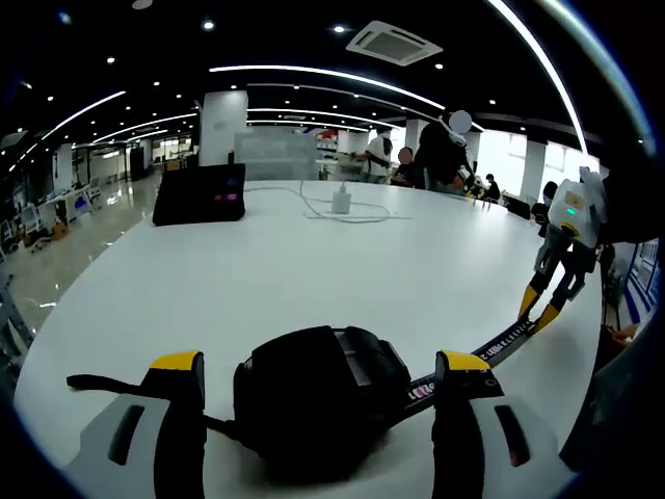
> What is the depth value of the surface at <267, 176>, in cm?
111.4 cm
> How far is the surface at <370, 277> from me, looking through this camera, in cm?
29.9 cm
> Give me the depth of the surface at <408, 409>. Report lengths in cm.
11.8 cm
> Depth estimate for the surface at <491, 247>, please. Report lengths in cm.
45.9 cm
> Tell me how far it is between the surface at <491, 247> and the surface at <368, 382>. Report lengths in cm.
57.5 cm
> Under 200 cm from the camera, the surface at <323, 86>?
No
